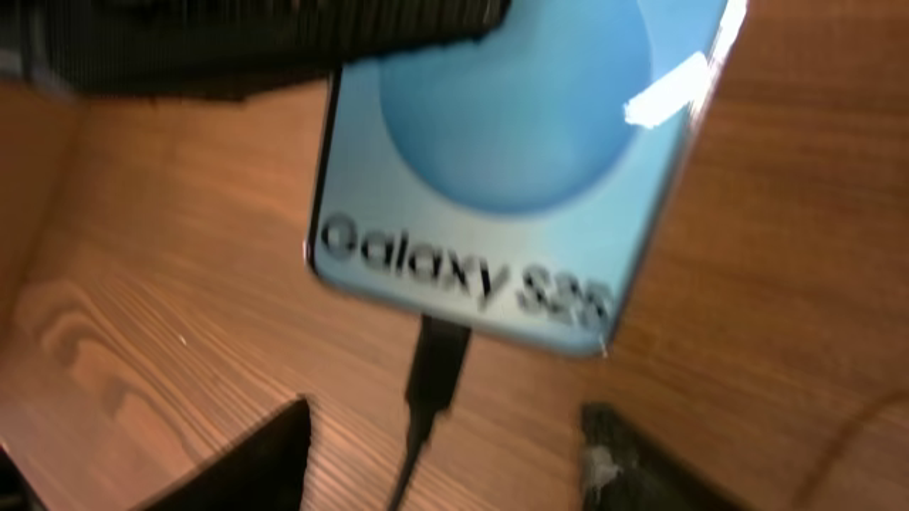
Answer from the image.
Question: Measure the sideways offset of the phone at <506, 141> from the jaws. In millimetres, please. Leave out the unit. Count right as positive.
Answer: 11

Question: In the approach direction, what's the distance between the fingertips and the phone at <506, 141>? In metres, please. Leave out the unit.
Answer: 0.022

